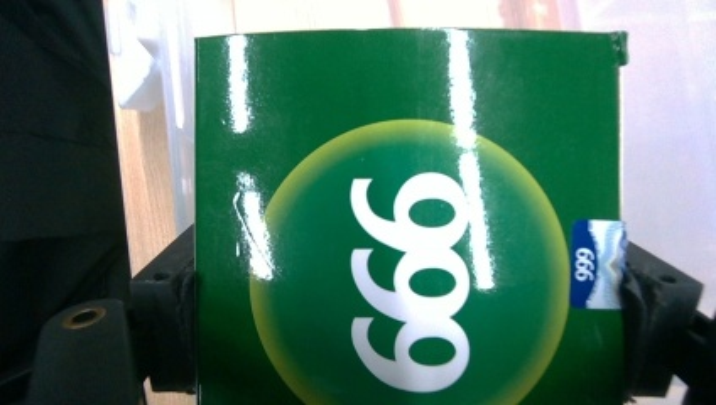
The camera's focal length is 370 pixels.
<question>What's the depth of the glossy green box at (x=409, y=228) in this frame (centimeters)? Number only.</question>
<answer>6.4</answer>
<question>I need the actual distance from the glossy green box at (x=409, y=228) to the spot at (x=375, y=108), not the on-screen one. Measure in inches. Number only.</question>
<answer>0.8</answer>
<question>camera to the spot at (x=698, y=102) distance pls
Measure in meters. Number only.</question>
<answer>0.244</answer>
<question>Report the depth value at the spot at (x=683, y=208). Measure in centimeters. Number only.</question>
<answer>23.6</answer>
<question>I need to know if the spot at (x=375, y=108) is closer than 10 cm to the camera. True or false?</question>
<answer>true</answer>
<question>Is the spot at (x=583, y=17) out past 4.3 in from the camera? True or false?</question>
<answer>true</answer>
